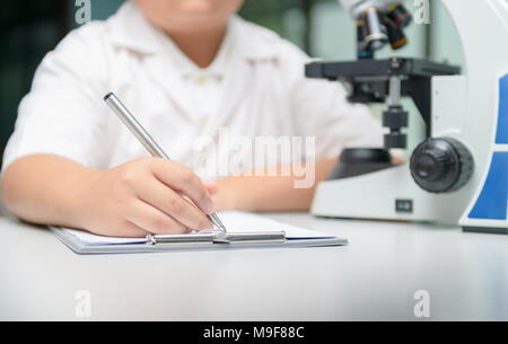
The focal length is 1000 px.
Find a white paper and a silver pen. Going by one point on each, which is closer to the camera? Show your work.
White paper: pixel (227, 220), depth ≈ 83.2 cm
Silver pen: pixel (146, 139), depth ≈ 73.1 cm
Compare the depths: 73.1 < 83.2
Closer to the camera: silver pen
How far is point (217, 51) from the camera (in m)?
1.13
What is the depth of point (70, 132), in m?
0.95
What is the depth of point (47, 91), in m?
1.00
